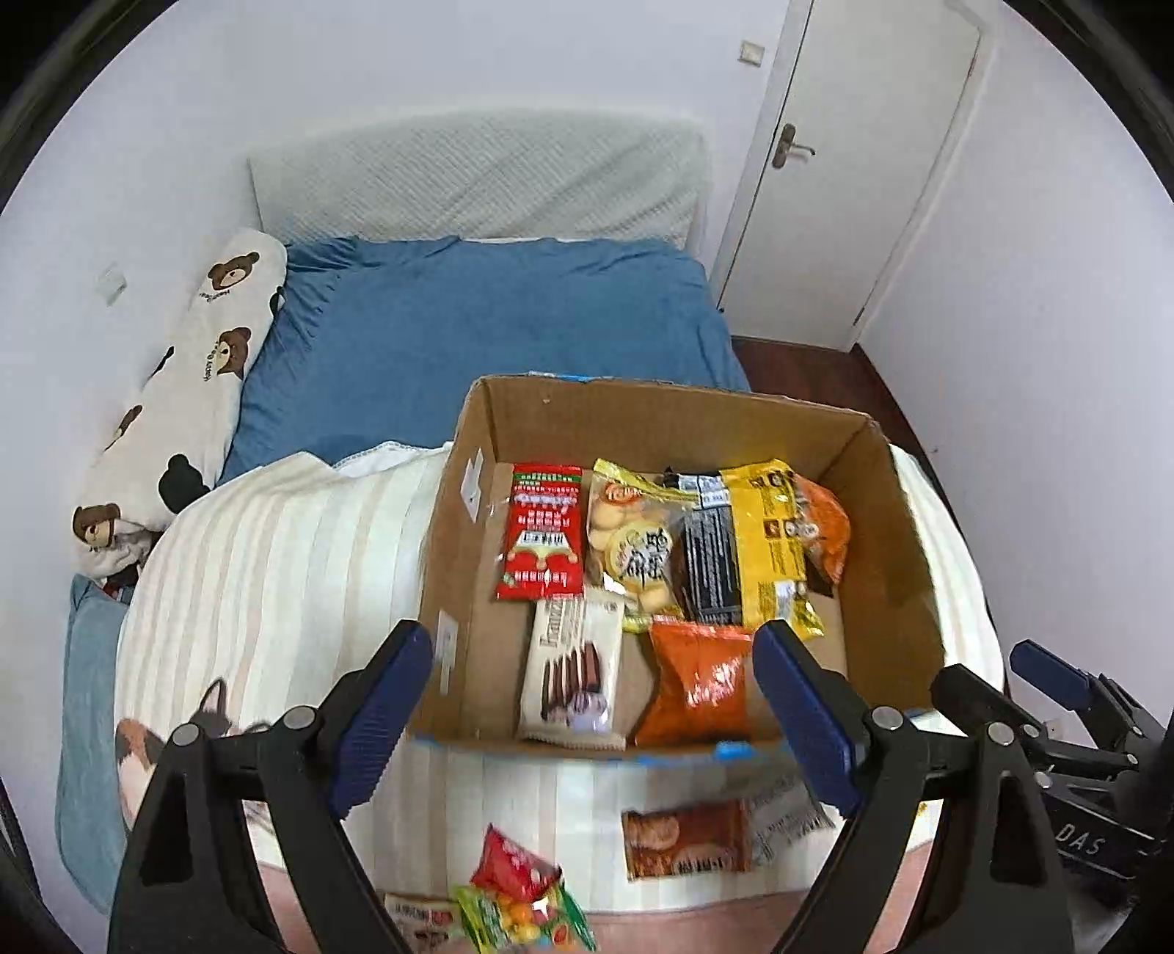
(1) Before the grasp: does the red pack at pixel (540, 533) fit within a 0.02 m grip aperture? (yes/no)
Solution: no
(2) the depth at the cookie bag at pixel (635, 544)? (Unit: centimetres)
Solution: roughly 31.9 cm
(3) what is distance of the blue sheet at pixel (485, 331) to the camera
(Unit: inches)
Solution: roughly 39.6 in
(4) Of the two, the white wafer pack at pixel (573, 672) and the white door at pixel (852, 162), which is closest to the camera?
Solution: the white wafer pack
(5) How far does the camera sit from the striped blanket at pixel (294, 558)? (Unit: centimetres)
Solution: roughly 30.4 cm
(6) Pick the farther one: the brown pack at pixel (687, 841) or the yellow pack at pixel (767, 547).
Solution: the yellow pack
